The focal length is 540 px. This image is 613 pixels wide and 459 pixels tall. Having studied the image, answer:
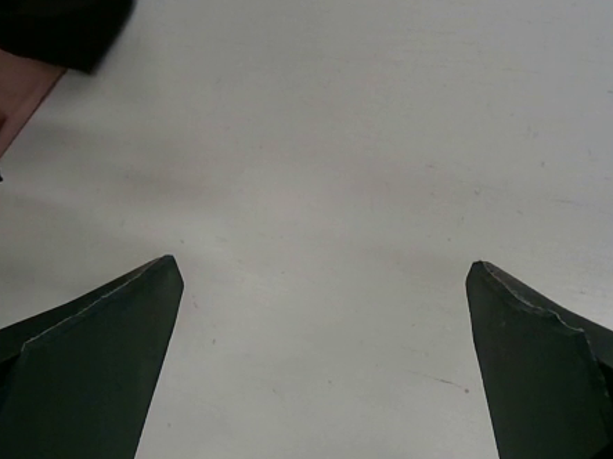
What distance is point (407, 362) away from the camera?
348mm

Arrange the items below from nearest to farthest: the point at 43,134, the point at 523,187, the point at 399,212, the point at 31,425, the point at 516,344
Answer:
the point at 31,425
the point at 516,344
the point at 523,187
the point at 399,212
the point at 43,134

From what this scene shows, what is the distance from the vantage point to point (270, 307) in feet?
1.31

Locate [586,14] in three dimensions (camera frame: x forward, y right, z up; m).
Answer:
(0.377, 0.205, 0.158)

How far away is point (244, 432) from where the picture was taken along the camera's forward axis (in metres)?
0.38

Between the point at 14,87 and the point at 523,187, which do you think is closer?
the point at 523,187

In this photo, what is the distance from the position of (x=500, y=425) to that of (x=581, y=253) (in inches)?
9.65

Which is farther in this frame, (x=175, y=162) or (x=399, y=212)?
(x=175, y=162)

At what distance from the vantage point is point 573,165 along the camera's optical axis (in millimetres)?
346

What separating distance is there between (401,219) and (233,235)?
0.442 feet

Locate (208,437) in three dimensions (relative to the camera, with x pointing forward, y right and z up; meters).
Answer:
(0.384, -0.068, -0.144)

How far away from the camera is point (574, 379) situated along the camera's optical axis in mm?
82

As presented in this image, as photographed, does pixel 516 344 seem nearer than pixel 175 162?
Yes

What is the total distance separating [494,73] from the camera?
390mm

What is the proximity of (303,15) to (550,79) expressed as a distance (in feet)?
0.73

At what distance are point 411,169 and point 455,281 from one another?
0.09 m

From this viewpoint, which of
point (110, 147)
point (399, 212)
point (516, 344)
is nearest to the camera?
point (516, 344)

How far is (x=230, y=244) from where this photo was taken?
0.43m

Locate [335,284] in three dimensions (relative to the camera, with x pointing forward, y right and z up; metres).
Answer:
(0.385, 0.021, -0.038)

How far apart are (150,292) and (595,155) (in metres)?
0.32

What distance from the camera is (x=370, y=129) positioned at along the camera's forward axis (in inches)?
16.35

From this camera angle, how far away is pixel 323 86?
445 millimetres

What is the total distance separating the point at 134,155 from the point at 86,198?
59 mm
